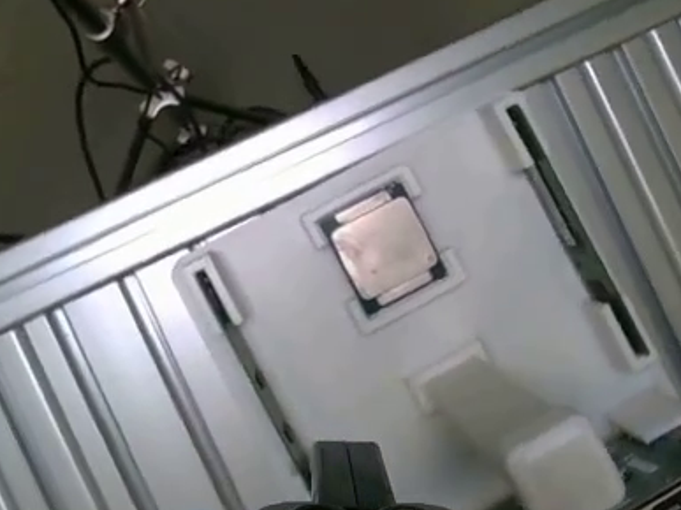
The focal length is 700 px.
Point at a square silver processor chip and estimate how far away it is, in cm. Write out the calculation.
Position in the image: (386, 248)
Edge pixels: (360, 202), (407, 294)
Apparent size = √((407 - 360)² + (294 - 202)²) = 103 px
Physical size ≈ 5.0 cm
Depth = focal length × physical size / apparent size = 700 × 5.0 / 103 = 34.0 cm
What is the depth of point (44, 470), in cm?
34.2
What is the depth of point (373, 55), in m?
1.225
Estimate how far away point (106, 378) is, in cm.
34.5
